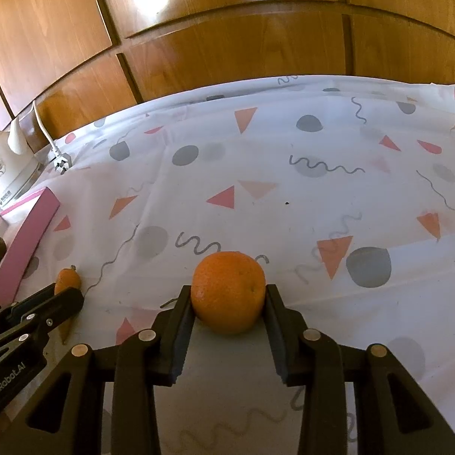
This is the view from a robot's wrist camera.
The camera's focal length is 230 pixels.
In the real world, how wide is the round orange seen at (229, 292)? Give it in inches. 1.4 inches.
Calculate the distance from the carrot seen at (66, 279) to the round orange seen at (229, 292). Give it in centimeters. 13.1 centimeters.
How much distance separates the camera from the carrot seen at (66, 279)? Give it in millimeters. 140 millimeters.
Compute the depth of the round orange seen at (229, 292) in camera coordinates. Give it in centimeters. 9.8 centimeters.
